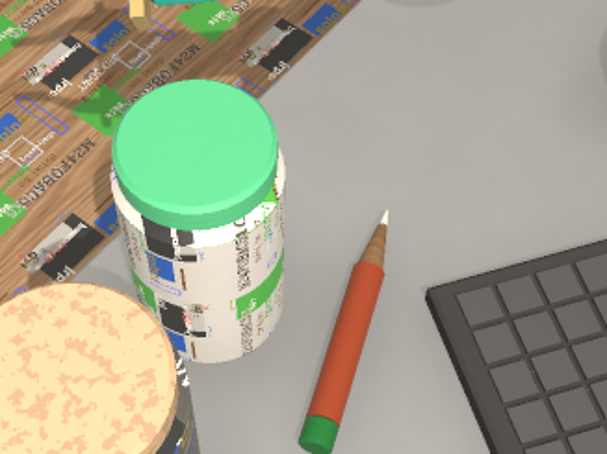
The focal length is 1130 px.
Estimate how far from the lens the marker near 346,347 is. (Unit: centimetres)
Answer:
49.0 cm
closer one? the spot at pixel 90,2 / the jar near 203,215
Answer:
the jar near 203,215
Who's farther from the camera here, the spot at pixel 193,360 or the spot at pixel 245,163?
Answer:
the spot at pixel 193,360
